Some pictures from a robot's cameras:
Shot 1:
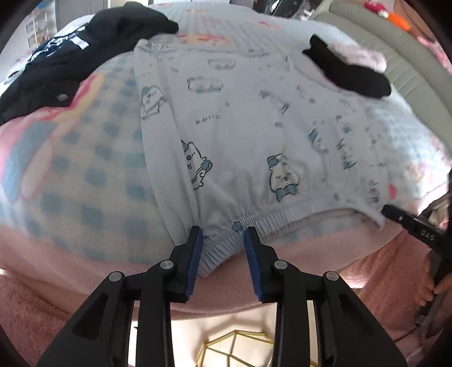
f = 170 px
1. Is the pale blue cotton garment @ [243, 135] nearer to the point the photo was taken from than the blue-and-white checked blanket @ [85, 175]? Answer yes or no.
no
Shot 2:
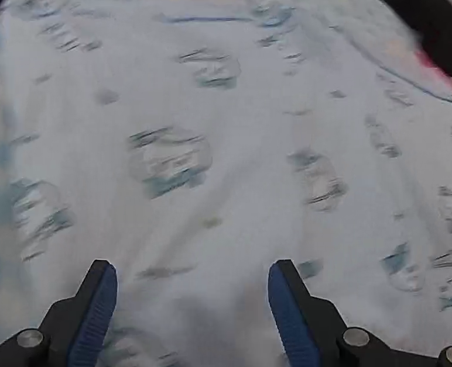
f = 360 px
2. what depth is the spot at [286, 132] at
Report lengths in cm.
approx. 20.9 centimetres
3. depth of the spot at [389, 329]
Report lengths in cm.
approx. 15.5 centimetres
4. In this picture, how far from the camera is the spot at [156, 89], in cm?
approx. 19.9 centimetres
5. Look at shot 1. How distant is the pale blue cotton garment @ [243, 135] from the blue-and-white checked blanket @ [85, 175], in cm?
approx. 12.6 centimetres
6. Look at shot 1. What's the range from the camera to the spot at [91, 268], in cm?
approx. 7.8 centimetres
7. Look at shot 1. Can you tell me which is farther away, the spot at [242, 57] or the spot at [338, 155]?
the spot at [242, 57]
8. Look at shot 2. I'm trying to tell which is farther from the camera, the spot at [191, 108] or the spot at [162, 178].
the spot at [191, 108]
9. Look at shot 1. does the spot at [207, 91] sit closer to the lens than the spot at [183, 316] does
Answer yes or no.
no
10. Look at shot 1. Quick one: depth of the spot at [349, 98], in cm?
approx. 27.2 centimetres
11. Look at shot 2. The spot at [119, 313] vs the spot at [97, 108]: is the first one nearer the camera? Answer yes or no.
yes
